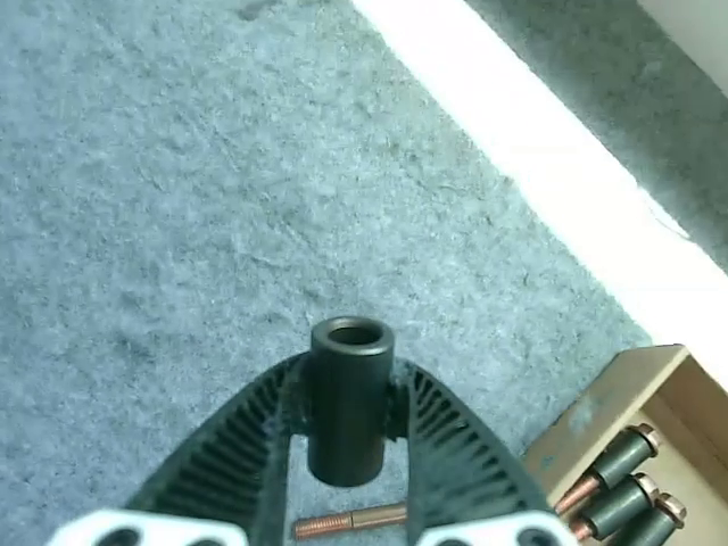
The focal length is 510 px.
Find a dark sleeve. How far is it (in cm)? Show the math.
Location: (352, 420)
Opposite edges: (342, 487), (350, 317)
Apparent size = sqrt((350 - 342)^2 + (487 - 317)^2) = 170 px
Actual size: about 3.9 cm
Depth = focal length * actual size / apparent size = 510 * 3.9 / 170 = 11.7 cm
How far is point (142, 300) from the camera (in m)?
0.27
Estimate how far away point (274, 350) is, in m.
0.28
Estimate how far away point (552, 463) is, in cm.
26.2
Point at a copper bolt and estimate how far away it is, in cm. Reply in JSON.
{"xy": [347, 523], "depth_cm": 26.1}
